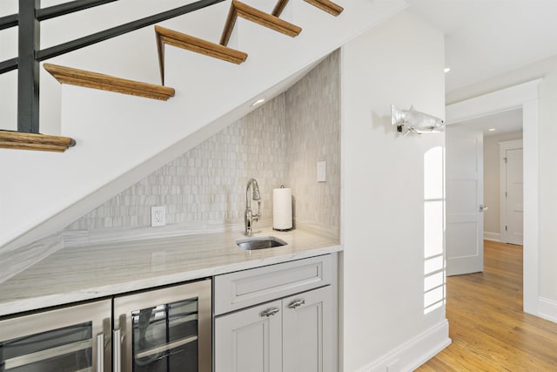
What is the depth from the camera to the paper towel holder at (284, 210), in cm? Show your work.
Opposite edges: (282, 185), (282, 231)
Real size across the line of sight ≈ 34.3 cm
Size in the image = 231 − 185 = 46 px
Focal length ≈ 250 px
Depth = focal length × real size ÷ size in the image = 250 × 34.3 ÷ 46 = 186.4 cm
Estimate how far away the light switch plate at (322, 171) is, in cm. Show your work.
Opposite edges: (321, 161), (321, 182)
Real size across the line of sight ≈ 14.1 cm
Size in the image = 182 − 161 = 21 px
Depth = focal length × real size ÷ size in the image = 250 × 14.1 ÷ 21 = 167.9 cm
